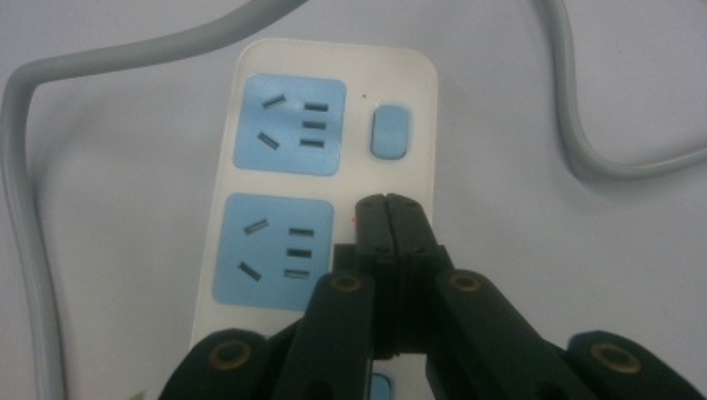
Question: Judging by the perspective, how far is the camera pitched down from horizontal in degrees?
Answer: 80

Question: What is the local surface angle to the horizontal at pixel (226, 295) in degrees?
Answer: 1

